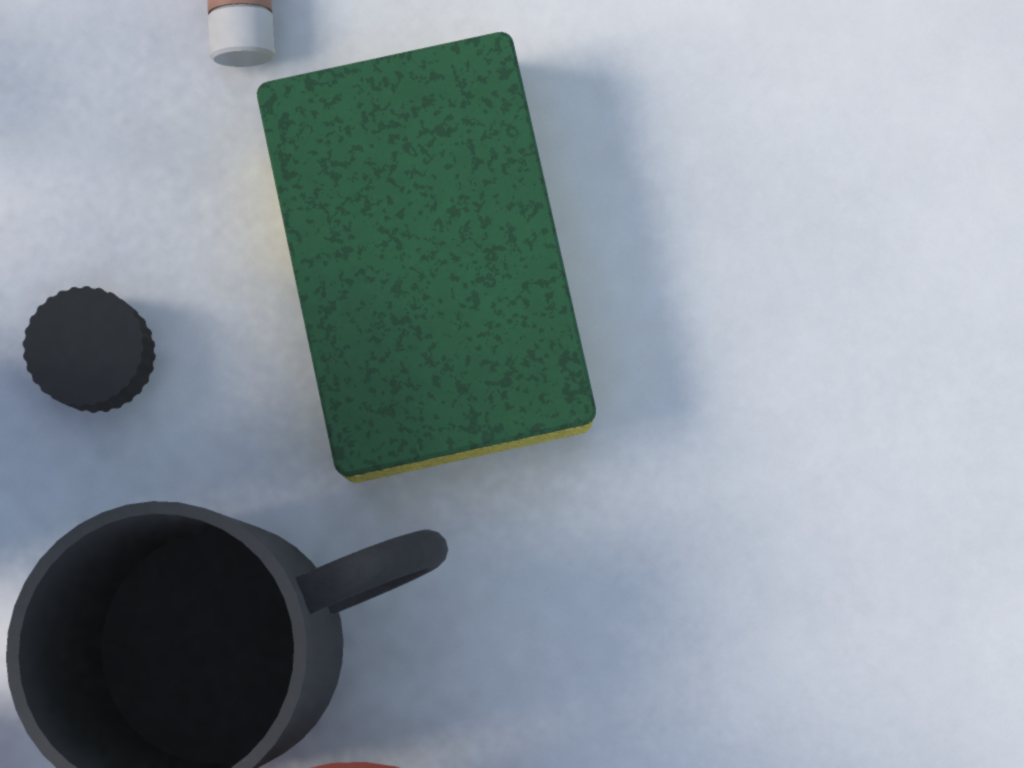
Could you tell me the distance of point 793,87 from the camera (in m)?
0.594

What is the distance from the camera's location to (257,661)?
57.1 cm

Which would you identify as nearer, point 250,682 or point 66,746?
point 66,746

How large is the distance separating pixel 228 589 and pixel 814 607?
0.167 m

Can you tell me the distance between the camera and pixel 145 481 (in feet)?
1.907

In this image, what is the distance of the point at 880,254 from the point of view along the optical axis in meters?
0.588

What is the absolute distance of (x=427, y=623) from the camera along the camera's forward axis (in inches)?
22.68

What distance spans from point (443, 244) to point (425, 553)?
0.314 ft

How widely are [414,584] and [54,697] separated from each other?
4.53 inches

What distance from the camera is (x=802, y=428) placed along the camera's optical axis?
0.582 m

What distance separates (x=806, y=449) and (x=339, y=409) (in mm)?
136

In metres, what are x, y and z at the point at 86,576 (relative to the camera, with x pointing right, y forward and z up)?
(-0.110, 0.524, -0.050)

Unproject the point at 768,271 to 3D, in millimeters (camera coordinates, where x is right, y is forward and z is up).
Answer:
(75, 587, 33)

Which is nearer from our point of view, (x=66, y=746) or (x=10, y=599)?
(x=66, y=746)

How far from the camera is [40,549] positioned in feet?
1.900

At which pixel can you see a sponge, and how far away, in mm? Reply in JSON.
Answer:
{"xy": [426, 258], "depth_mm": 555}

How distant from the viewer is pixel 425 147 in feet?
1.833
